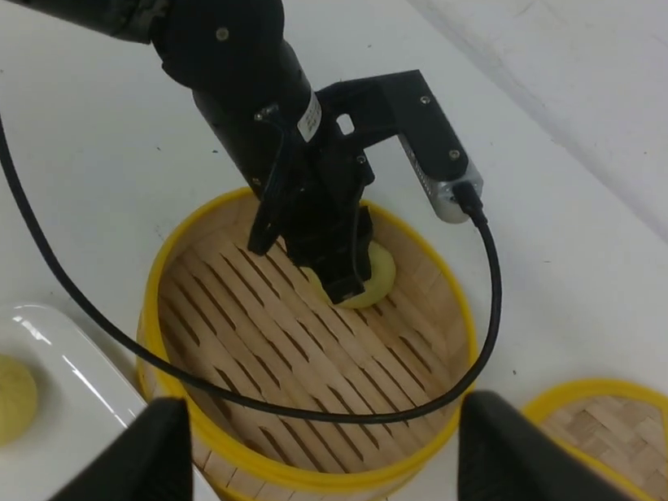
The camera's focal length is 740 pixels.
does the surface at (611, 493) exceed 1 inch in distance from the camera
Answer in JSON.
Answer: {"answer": true}
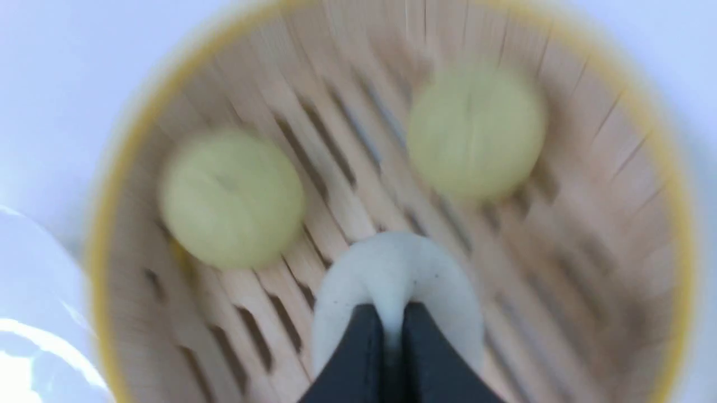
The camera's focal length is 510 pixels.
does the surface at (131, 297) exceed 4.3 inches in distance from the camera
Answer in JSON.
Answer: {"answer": true}
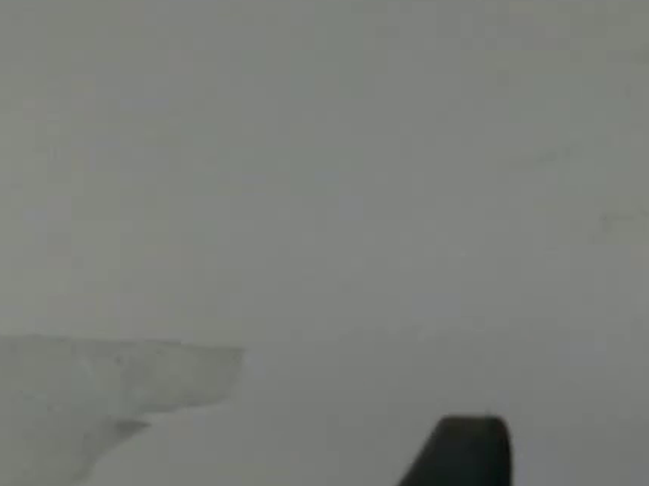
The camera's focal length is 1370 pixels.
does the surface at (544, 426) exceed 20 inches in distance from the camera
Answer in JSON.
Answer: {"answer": false}
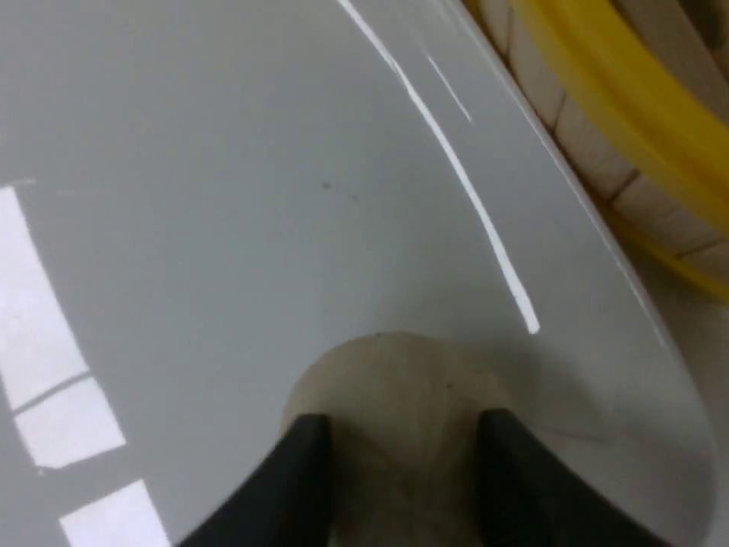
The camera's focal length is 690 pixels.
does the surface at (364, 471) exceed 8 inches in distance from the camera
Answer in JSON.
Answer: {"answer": false}
